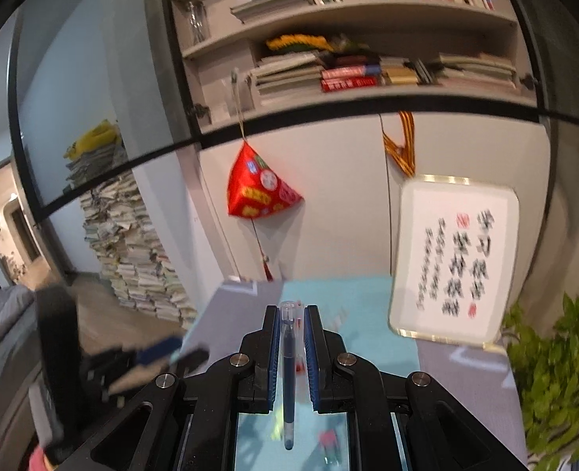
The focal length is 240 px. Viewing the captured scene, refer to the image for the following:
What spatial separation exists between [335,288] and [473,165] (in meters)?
0.473

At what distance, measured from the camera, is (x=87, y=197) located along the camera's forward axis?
0.991m

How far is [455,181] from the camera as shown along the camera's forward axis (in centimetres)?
28.2

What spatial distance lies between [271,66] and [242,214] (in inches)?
16.58

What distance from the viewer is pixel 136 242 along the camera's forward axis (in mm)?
1020

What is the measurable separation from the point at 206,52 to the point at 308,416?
0.912 m

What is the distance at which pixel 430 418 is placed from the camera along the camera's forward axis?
0.139ft

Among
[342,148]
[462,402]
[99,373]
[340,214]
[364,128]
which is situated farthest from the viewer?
[340,214]

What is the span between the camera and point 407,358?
0.299 m

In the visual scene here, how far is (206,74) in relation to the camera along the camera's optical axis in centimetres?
61.8

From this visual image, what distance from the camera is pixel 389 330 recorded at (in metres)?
0.354

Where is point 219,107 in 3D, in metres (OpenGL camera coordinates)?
(-0.218, 0.401, -0.666)

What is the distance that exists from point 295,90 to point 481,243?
563mm

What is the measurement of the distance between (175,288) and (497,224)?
1.217 m

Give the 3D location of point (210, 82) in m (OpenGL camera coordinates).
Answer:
(-0.247, 0.487, -0.630)

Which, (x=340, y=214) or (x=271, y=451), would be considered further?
(x=340, y=214)

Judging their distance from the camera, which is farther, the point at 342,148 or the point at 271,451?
the point at 342,148

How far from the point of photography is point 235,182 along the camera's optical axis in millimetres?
560

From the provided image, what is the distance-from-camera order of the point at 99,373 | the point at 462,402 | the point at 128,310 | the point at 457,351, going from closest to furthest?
the point at 99,373 < the point at 462,402 < the point at 457,351 < the point at 128,310

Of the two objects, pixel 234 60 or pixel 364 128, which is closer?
pixel 364 128

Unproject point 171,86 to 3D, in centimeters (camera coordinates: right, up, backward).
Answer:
(-34.0, 44.0, -55.2)

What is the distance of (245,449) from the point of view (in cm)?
22.2

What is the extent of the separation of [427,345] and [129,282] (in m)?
1.508
